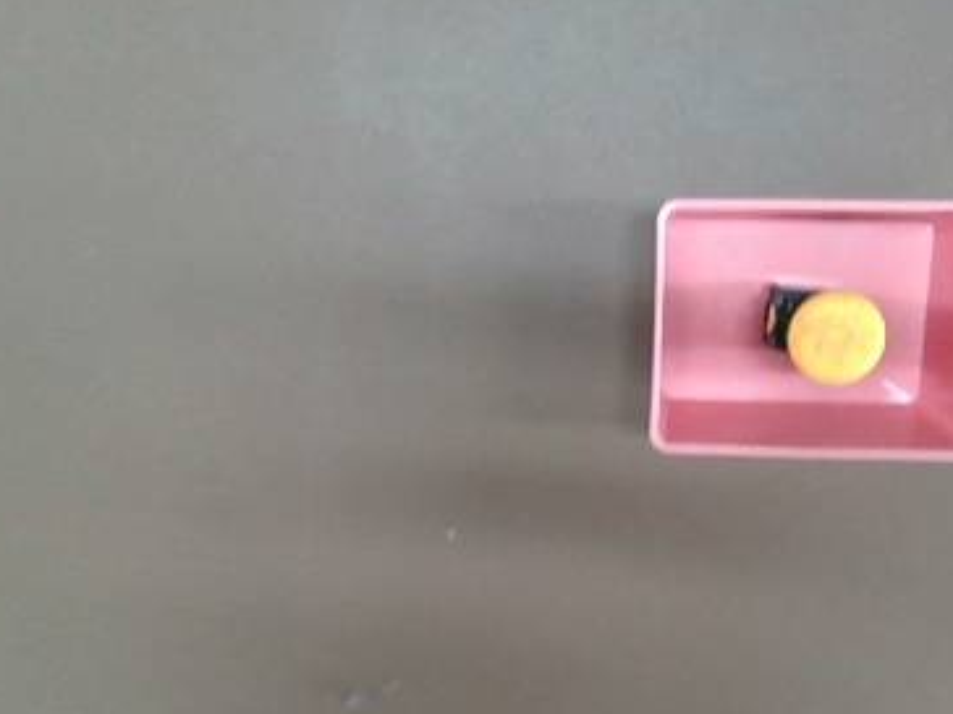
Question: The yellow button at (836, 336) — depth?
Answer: 40.9 centimeters.

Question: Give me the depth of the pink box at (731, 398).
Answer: 50.6 centimeters.

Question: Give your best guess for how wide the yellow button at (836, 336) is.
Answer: 3.9 centimeters.

